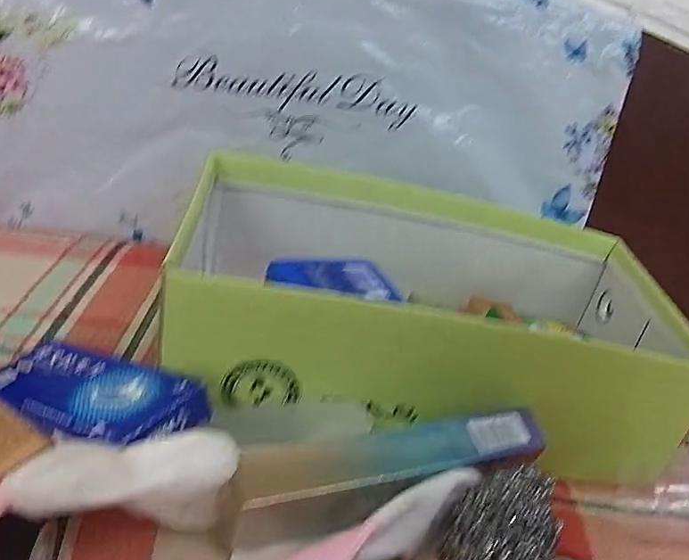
the long toothpaste box located at (x=388, y=451) vs the surface at (x=655, y=244) nearer - The long toothpaste box located at (x=388, y=451).
measured depth of the steel scourer located at (x=499, y=527) - 23.3 cm.
the blue carton located at (x=98, y=398) depth (from camera) - 26.2 cm.
the light green open box located at (x=414, y=362) distance to camera - 28.7 cm.
